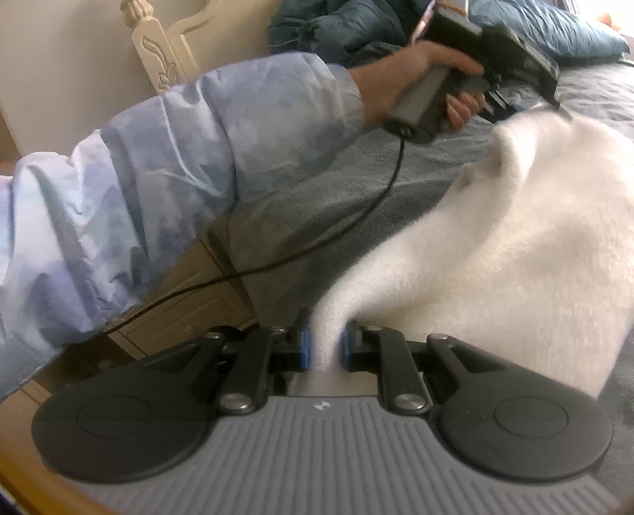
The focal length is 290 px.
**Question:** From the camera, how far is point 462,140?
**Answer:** 416 mm.

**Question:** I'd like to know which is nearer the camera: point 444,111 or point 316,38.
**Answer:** Point 444,111.

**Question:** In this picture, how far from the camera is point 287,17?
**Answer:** 628 mm.

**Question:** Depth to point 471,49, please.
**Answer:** 196 mm.

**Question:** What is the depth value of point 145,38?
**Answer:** 595 mm.

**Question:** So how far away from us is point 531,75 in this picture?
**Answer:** 190 mm.

